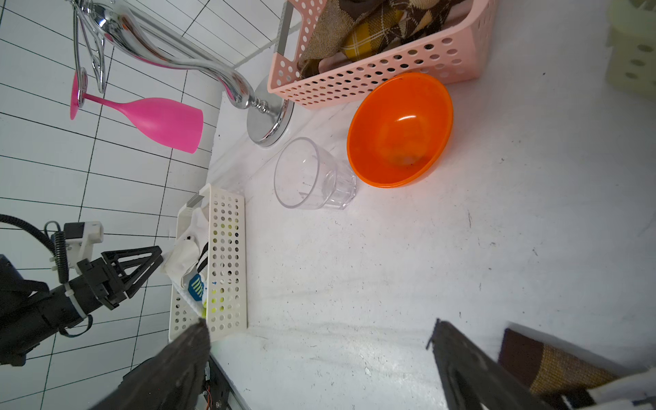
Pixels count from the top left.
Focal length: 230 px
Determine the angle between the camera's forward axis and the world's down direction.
roughly 42 deg
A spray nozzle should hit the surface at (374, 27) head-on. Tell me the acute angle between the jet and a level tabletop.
roughly 34 deg
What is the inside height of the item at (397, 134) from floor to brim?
roughly 4.6 centimetres
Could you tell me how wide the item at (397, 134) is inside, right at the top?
roughly 10.1 centimetres
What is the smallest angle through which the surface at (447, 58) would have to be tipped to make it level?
roughly 86 deg
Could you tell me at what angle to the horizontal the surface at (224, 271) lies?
roughly 86 deg
